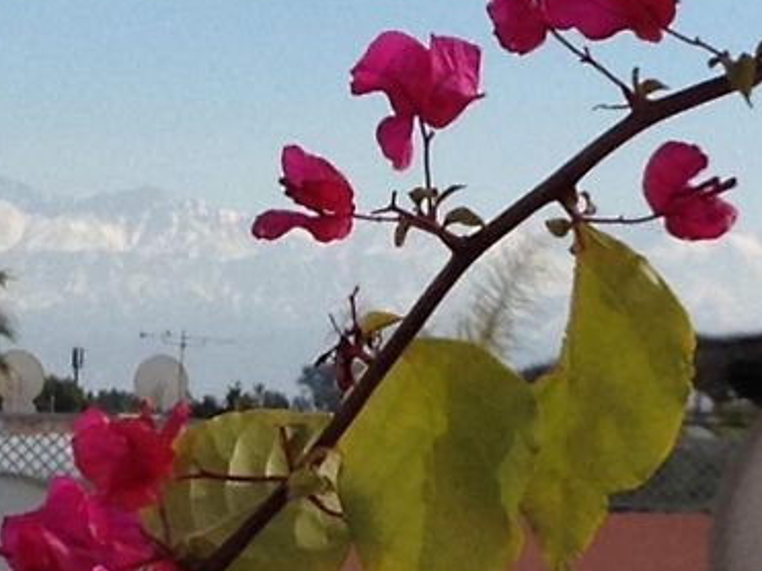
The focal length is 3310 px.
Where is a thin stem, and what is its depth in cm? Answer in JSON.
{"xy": [231, 477], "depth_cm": 96.4}
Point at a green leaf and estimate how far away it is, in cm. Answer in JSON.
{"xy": [606, 395], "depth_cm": 93.2}
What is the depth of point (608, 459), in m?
0.929
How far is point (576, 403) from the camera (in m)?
0.937
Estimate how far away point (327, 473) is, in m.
0.930
